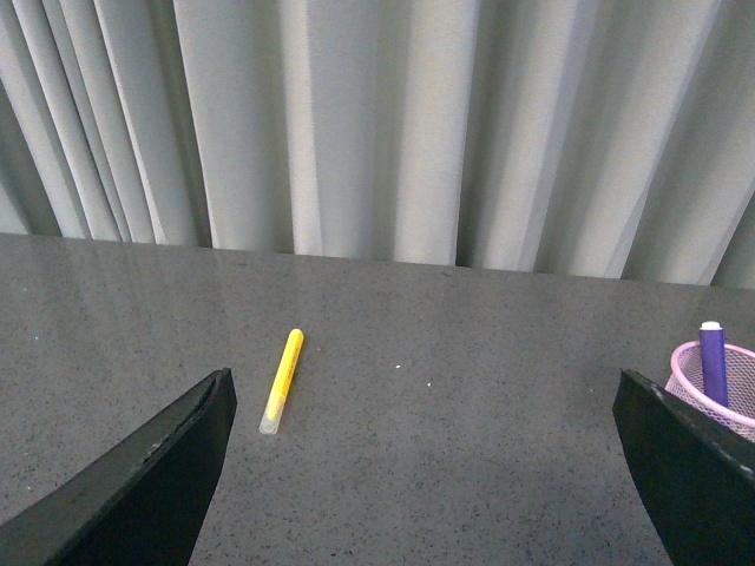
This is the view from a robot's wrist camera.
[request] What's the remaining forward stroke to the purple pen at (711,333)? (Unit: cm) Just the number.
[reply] 22.2
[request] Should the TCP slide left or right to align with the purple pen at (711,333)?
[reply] right
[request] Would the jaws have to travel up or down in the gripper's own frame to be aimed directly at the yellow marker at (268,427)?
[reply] down
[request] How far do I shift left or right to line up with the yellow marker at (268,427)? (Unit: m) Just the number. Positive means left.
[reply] 0.102
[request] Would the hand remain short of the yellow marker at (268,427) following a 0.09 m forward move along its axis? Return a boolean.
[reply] True
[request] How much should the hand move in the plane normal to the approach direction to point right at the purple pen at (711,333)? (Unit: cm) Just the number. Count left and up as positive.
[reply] (-25.4, -14.3)
